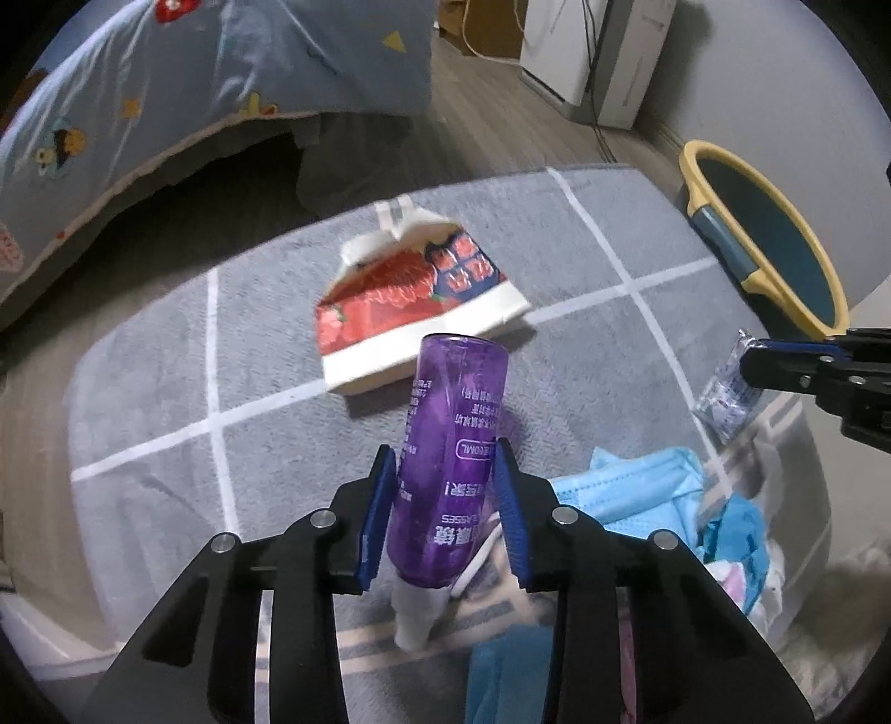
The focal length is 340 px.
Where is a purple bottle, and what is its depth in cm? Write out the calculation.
Position in the image: (454, 446)
Endpoints: (399, 486), (483, 501)
Size in the image = sqrt((483 - 399)**2 + (501 - 486)**2) = 85 px
Physical size ~ 2.8 cm
Distance from the camera = focal length * physical size / size in the image = 340 * 2.8 / 85 = 11.2 cm
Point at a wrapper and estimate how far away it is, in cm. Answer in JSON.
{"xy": [730, 396], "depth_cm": 12.8}
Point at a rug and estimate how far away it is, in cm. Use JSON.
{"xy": [167, 390], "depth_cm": 14.9}
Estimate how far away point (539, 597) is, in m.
0.123
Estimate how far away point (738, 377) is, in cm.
12.3
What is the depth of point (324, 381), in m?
0.144
